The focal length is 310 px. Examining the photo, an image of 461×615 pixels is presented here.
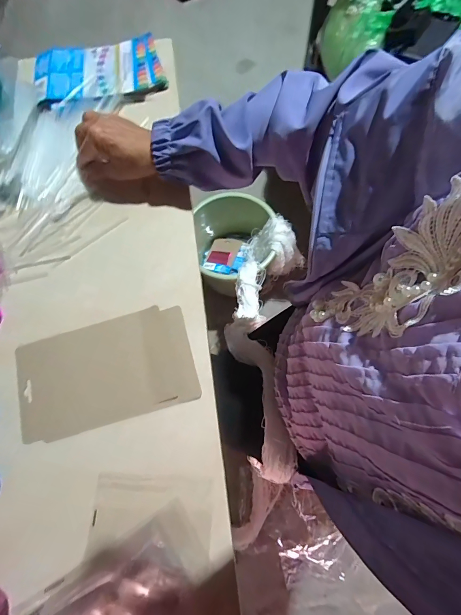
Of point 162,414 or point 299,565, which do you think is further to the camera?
point 299,565

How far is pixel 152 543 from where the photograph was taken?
31.1 centimetres

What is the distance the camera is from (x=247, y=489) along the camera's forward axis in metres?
1.028

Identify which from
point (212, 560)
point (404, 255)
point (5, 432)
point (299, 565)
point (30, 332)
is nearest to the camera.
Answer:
point (404, 255)

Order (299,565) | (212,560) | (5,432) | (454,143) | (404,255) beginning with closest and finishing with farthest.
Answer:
(454,143)
(404,255)
(212,560)
(5,432)
(299,565)

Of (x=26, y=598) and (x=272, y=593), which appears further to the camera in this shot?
(x=272, y=593)

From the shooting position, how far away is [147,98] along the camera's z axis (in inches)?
19.75

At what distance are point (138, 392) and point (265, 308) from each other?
842 mm

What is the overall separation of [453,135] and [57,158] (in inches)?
18.69

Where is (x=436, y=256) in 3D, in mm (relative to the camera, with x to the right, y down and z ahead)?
(131, -33, 197)

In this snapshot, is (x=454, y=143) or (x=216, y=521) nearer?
(x=454, y=143)

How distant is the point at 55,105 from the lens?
487 millimetres

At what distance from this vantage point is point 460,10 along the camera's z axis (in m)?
0.742

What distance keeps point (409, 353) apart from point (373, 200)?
129mm

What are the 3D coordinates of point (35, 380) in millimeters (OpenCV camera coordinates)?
(-230, 86, 366)

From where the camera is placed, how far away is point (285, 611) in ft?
3.085

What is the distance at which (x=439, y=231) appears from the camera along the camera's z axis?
0.632 ft

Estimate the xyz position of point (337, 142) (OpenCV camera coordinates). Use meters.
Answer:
(0.097, -0.150, 0.281)

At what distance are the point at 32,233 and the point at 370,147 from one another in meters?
0.428

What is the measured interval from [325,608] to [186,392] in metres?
1.056

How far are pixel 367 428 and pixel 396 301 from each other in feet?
0.338

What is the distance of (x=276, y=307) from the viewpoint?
1169 mm

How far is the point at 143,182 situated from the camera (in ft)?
1.499
